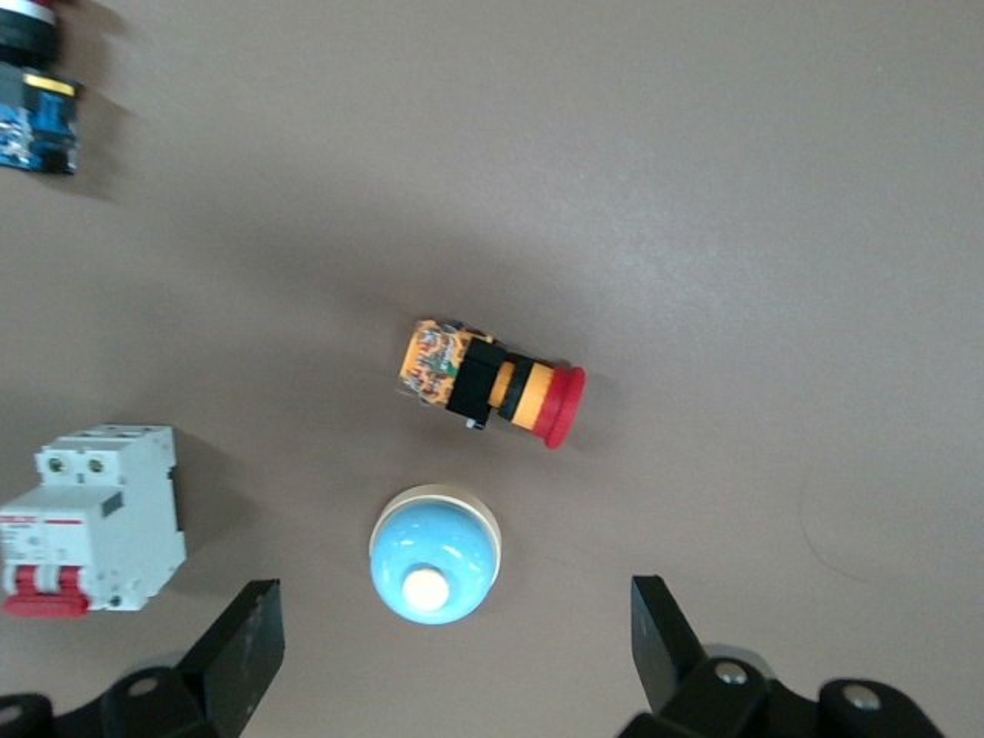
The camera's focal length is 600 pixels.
Euclidean distance, fingertips → the white breaker? (in cm) Around 17 cm to the white breaker.
